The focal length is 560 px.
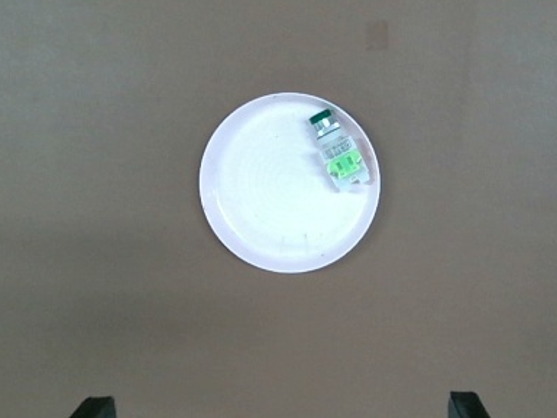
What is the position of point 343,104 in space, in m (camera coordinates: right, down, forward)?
(0.068, -0.108, 0.574)

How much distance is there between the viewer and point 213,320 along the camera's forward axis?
613mm

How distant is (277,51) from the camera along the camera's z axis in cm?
57.5

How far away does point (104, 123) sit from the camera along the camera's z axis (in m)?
0.599

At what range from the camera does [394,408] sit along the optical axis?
605 mm

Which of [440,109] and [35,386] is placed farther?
[35,386]

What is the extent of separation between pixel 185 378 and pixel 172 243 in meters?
0.149

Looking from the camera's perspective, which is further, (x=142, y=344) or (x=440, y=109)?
(x=142, y=344)

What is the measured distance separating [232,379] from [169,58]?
348 mm

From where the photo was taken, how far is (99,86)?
59.5 cm

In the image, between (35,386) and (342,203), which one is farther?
(35,386)

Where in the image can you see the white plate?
(287, 190)

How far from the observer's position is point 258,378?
615 mm

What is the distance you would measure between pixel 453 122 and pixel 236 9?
0.825 feet

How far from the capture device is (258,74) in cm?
57.9

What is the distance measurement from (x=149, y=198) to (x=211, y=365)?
0.628 feet

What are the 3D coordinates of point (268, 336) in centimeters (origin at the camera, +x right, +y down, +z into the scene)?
(-1.0, 13.7, 60.9)

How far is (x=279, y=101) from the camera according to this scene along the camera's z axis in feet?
1.884
